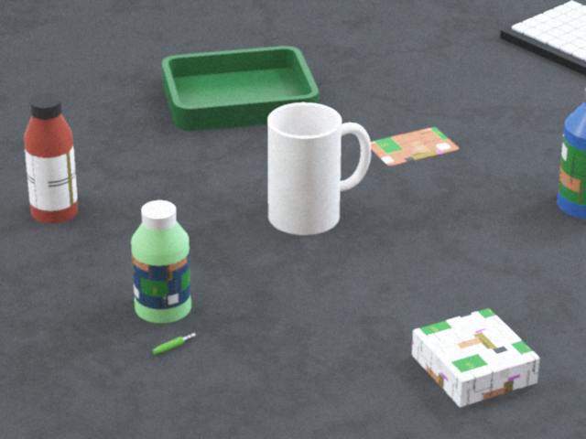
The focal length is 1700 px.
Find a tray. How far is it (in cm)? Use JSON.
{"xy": [235, 86], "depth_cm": 194.4}
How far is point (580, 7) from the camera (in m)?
2.10
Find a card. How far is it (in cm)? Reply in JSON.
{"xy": [412, 146], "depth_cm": 183.0}
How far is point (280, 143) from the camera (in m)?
1.64
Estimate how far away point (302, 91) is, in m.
1.93
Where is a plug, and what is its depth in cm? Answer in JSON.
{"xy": [172, 344], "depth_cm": 151.5}
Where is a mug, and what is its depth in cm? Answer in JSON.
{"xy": [309, 166], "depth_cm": 164.0}
